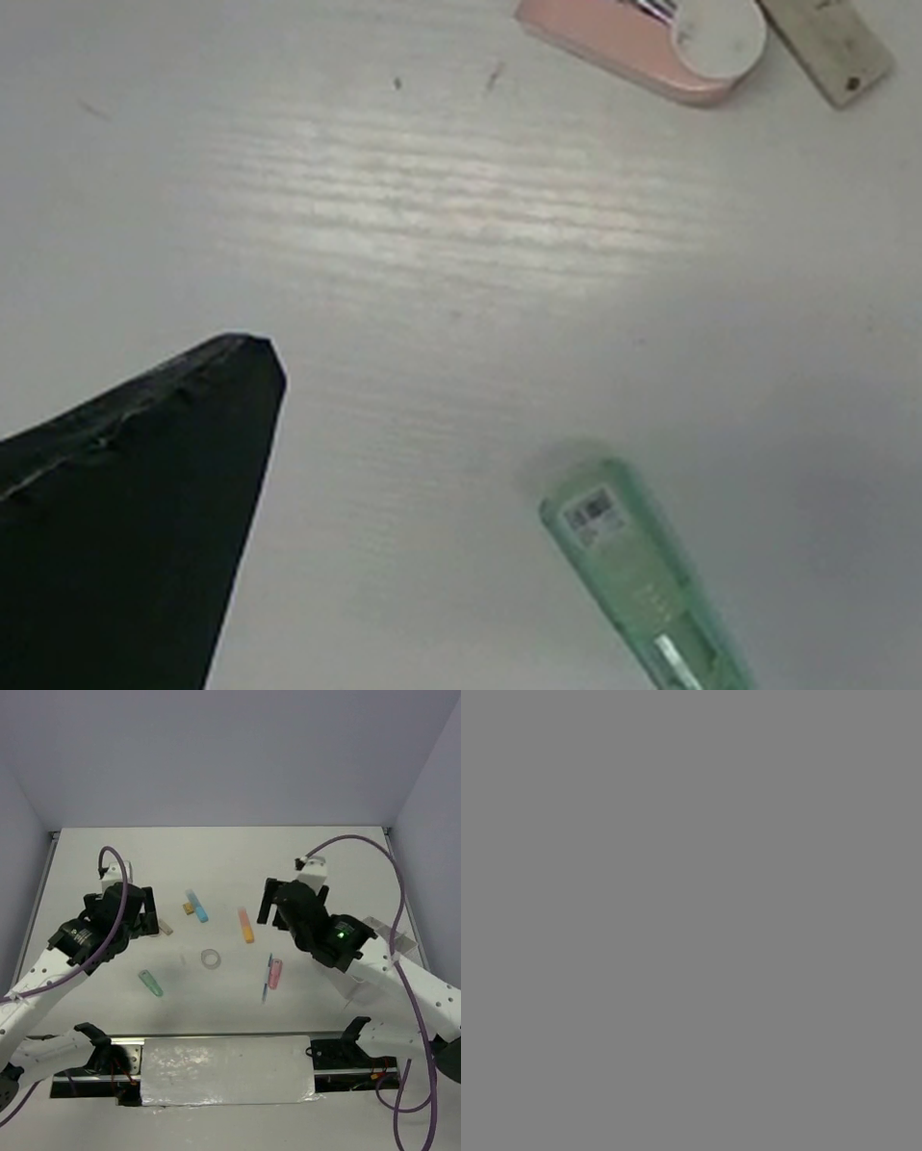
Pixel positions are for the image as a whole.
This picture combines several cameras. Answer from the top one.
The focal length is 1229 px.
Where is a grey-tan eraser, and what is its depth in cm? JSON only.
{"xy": [811, 11], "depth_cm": 34.3}
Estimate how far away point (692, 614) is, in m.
0.34
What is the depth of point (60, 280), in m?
0.35
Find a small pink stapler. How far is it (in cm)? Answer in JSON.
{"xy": [643, 4], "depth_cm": 33.1}
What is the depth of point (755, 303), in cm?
35.0
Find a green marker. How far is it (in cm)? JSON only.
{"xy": [649, 595], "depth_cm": 33.5}
